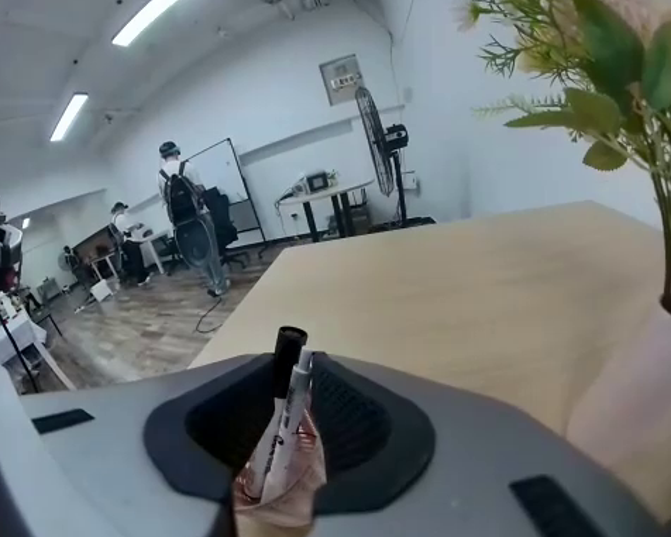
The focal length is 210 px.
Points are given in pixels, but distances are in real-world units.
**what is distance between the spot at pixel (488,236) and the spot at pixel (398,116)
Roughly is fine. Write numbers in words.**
Eight feet

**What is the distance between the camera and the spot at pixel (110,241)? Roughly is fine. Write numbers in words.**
Nine feet

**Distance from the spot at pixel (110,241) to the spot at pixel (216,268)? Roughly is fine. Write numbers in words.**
Eleven feet

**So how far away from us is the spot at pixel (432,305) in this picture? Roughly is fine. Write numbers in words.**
One foot

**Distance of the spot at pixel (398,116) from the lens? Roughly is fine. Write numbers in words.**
Seven feet

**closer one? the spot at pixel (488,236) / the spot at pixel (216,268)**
The spot at pixel (488,236)

